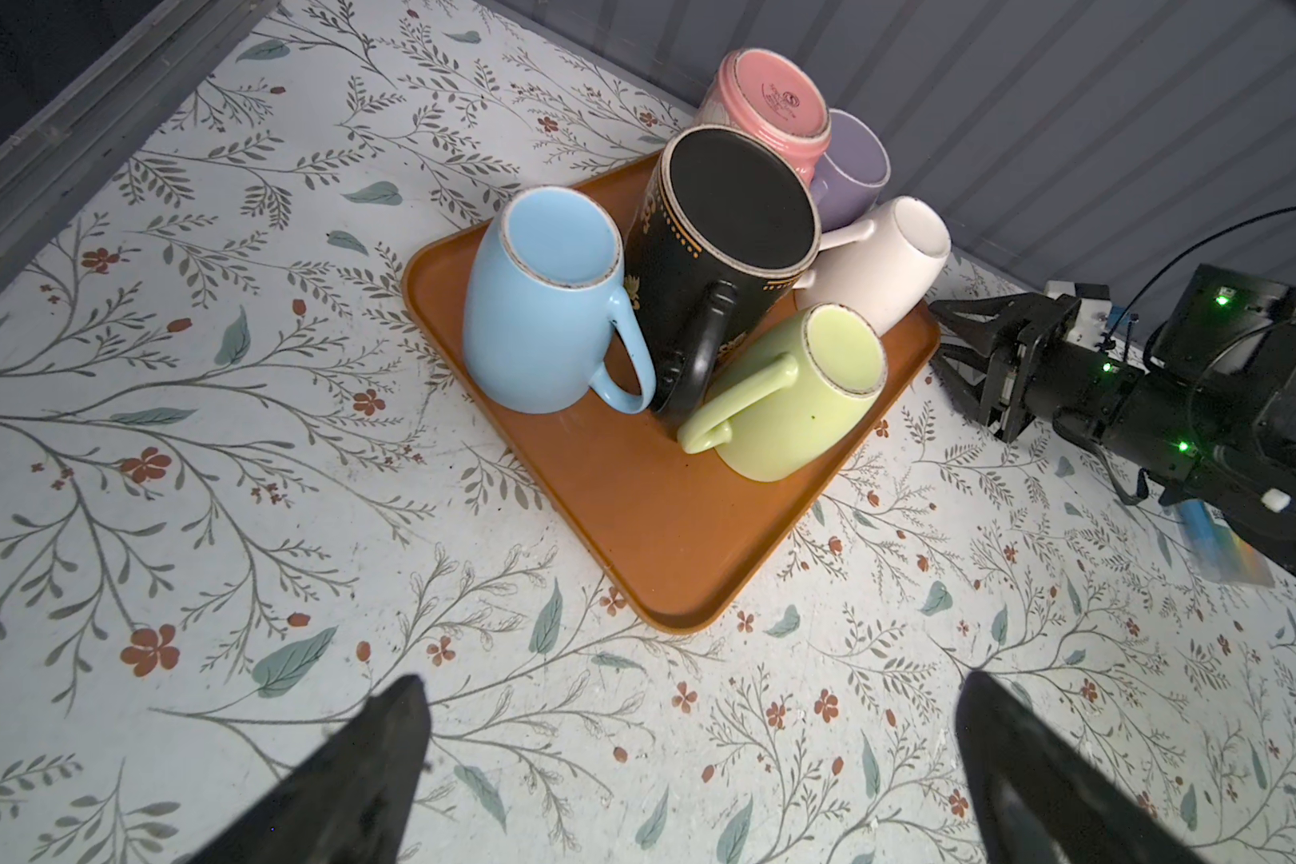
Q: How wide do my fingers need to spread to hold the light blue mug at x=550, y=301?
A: I'd say 3.2 in.
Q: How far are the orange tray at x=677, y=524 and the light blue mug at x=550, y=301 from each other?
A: 6.0 in or so.
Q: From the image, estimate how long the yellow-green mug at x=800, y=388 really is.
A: It measures roughly 4.7 in.
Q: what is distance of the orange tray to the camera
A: The depth is 13.0 in.
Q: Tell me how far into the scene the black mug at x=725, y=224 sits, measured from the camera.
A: Depth: 11.4 in.
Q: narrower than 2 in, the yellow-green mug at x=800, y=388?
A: no
